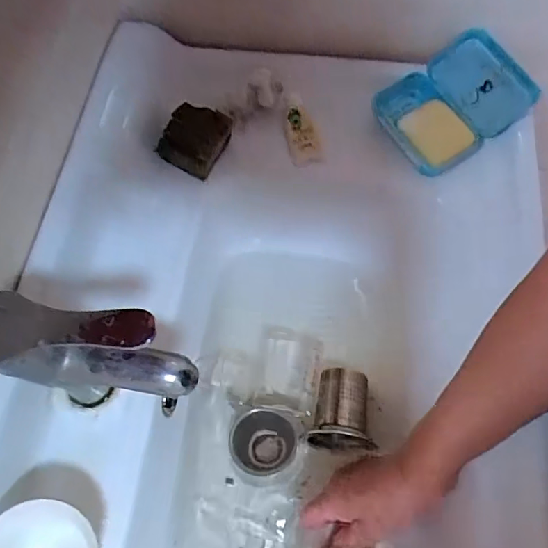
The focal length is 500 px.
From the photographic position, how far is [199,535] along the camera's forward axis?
49.3 cm

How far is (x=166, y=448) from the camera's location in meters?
0.521

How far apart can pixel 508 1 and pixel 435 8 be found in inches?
2.85

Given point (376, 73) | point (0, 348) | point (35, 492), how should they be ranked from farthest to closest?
point (376, 73), point (35, 492), point (0, 348)

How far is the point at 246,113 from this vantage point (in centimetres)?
56.0

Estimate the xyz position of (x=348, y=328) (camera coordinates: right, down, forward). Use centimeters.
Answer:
(8.5, 6.3, 57.8)

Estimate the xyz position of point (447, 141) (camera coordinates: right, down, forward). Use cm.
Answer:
(18.7, -14.3, 54.0)

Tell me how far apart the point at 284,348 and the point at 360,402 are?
107 millimetres

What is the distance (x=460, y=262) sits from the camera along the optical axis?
0.550 metres

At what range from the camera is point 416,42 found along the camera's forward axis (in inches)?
22.43

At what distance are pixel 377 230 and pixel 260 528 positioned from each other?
0.336 metres

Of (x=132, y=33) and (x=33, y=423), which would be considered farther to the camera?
(x=132, y=33)

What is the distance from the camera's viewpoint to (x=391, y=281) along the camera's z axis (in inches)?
22.59

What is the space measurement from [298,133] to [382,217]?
0.132 meters

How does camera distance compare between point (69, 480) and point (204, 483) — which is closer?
point (69, 480)

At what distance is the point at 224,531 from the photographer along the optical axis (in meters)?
0.497

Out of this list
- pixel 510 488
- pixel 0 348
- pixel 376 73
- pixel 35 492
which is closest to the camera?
pixel 0 348

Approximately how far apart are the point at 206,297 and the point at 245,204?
0.116 meters

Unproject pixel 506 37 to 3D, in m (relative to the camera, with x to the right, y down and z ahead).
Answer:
(0.257, -0.261, 0.555)

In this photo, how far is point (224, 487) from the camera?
51.6cm

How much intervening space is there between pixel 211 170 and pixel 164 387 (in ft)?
0.895

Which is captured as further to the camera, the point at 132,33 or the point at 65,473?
the point at 132,33

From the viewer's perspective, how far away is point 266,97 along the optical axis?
1.840ft
